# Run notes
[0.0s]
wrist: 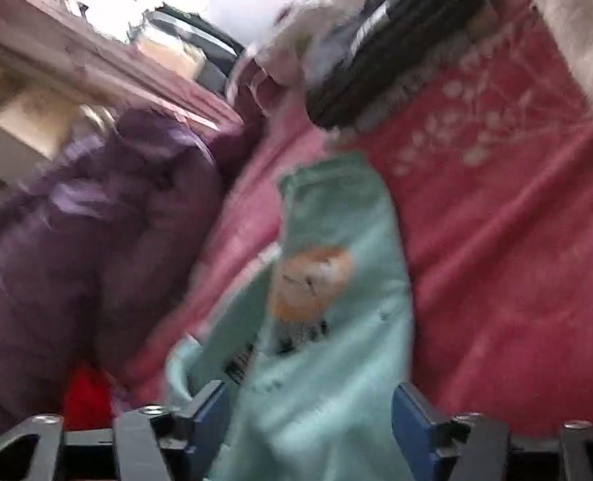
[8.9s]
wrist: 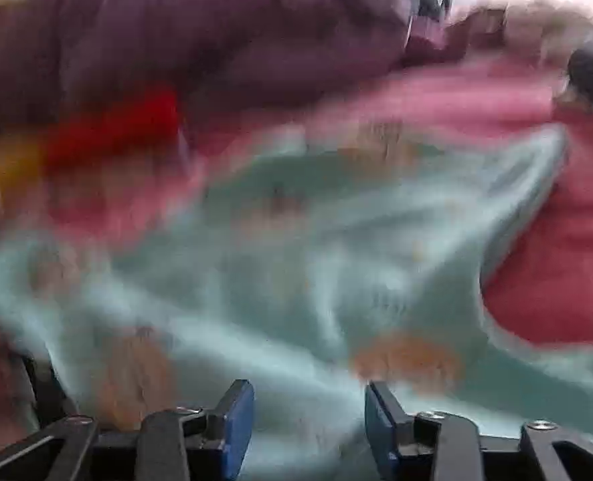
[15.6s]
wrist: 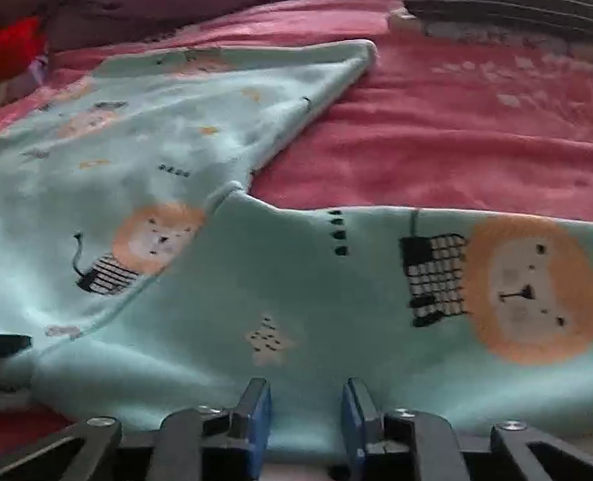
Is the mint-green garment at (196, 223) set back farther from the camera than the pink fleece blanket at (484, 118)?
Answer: No.
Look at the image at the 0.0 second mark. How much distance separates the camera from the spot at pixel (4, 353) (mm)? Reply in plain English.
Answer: About 818 mm.
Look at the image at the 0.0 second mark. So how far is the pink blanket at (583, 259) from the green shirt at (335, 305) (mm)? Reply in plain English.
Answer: approx 142 mm
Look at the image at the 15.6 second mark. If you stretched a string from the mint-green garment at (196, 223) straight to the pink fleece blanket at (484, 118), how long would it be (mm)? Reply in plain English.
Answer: It comes to 187 mm.
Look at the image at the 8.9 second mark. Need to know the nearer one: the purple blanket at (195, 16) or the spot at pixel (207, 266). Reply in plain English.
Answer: The spot at pixel (207, 266) is closer to the camera.
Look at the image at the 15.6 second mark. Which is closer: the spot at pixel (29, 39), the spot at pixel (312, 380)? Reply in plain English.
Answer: The spot at pixel (312, 380), by the look of it.
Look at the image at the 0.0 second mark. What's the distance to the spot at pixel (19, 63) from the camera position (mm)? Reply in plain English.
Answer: Roughly 2118 mm from the viewpoint.
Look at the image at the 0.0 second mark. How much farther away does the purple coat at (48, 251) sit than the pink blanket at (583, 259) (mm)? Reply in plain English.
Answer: The gap is 651 mm.
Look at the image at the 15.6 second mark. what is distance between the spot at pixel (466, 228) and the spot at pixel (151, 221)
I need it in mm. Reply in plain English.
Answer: The distance is about 158 mm.
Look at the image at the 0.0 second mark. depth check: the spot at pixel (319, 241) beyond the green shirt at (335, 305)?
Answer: Yes.
